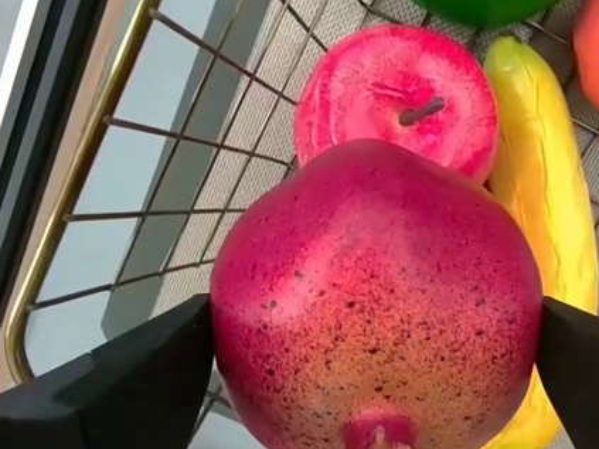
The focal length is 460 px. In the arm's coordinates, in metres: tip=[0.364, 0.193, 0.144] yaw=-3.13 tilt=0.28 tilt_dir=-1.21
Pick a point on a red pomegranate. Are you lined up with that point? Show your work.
Red pomegranate: pixel (374, 302)
Spot straight below the gripper: (375, 315)
Offset right in the image ≈ 0.001 m
Offset up in the image ≈ 0.010 m
Image right, in the arm's axes = (cos(yaw), sin(yaw)) = (cos(-3.13), sin(-3.13)) = (-1.000, -0.012)
Image up, in the arm's axes = (-sin(yaw), cos(yaw)) = (0.012, -1.000)
Move = offset right × image right + offset up × image up = 0.001 × (-1.000, -0.012) + 0.010 × (0.012, -1.000) = (-0.001, -0.010) m
Target = tip + move = (0.364, 0.193) + (-0.001, -0.010) = (0.363, 0.183) m
Distance to move = √((-0.001)² + (-0.010)²) = 0.010 m
Lined up (within 0.02 m)? 0.010 < 0.02, so yes
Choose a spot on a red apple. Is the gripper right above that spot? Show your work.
Red apple: pixel (400, 95)
Spot straight below the gripper: (375, 315)
Offset right in the image ≈ 0.008 m
Offset up in the image ≈ 0.063 m
Image right, in the arm's axes = (cos(yaw), sin(yaw)) = (cos(-3.13), sin(-3.13)) = (-1.000, -0.012)
Image up, in the arm's axes = (-sin(yaw), cos(yaw)) = (0.012, -1.000)
Move = offset right × image right + offset up × image up = 0.008 × (-1.000, -0.012) + 0.063 × (0.012, -1.000) = (-0.007, -0.063) m
Target = tip + move = (0.364, 0.193) + (-0.007, -0.063) = (0.357, 0.130) m
Distance to move = √((-0.007)² + (-0.063)²) = 0.063 m
Lined up (within 0.02 m)? 0.063 ≥ 0.02, so no
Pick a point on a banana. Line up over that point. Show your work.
Banana: pixel (552, 189)
Spot straight below the gripper: (375, 315)
Offset right in the image ≈ 0.071 m
Offset up in the image ≈ 0.031 m
Image right, in the arm's axes = (cos(yaw), sin(yaw)) = (cos(-3.13), sin(-3.13)) = (-1.000, -0.012)
Image up, in the arm's axes = (-sin(yaw), cos(yaw)) = (0.012, -1.000)
Move = offset right × image right + offset up × image up = 0.071 × (-1.000, -0.012) + 0.031 × (0.012, -1.000) = (-0.071, -0.032) m
Target = tip + move = (0.364, 0.193) + (-0.071, -0.032) = (0.293, 0.161) m
Distance to move = √((-0.071)² + (-0.032)²) = 0.078 m
Lined up before the move (within 0.02 m)? 0.078 ≥ 0.02, so no
